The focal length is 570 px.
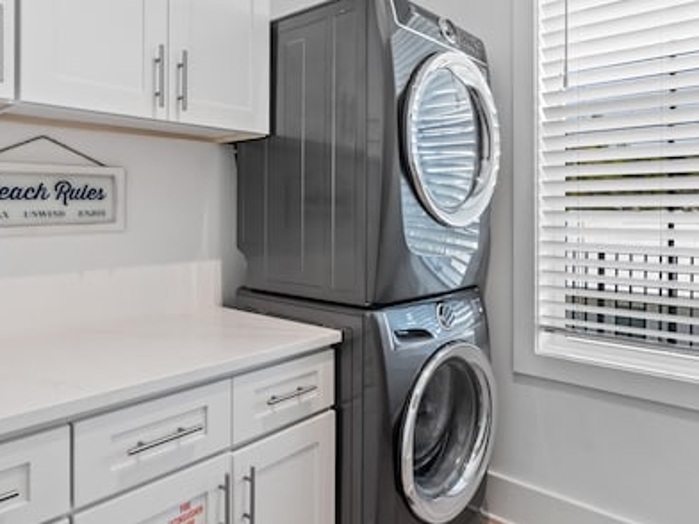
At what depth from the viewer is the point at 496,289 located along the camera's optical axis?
2.28m

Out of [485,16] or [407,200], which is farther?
[485,16]

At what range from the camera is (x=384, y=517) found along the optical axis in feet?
5.51

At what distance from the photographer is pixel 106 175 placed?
71.8 inches

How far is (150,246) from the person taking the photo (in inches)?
77.2

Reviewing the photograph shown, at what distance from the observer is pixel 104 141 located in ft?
5.99

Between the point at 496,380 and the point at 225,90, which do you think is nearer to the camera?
the point at 225,90

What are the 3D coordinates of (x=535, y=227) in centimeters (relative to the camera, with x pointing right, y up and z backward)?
(71, 14, -212)

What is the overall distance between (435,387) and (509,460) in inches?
21.4

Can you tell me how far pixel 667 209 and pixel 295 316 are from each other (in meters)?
1.27

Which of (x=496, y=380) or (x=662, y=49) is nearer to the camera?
(x=662, y=49)

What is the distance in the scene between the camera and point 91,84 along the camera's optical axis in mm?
1430

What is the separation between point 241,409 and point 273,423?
0.12 metres

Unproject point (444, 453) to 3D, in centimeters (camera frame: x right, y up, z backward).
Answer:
(34, -68, -207)

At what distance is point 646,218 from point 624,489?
3.09 ft

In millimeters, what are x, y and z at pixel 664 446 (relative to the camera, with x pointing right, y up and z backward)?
(1045, -607, -1897)

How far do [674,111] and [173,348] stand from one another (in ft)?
5.58

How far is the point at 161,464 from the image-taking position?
1322mm

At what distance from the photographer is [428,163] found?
1.76 m

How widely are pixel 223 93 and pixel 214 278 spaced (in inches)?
28.4

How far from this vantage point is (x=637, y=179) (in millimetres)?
1877
